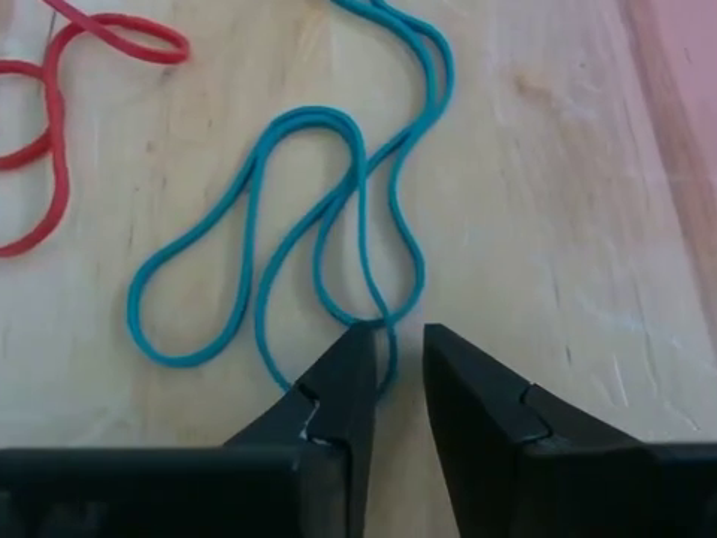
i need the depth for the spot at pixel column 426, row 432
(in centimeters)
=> approx. 10.6 centimeters
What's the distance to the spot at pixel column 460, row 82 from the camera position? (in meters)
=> approx. 0.133 meters
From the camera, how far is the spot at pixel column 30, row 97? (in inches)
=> approx. 5.0 inches
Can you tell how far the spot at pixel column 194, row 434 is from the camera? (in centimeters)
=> approx. 10.4 centimeters
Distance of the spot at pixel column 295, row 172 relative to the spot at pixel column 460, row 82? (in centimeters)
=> approx. 5.3 centimeters
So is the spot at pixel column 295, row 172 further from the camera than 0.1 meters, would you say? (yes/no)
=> yes
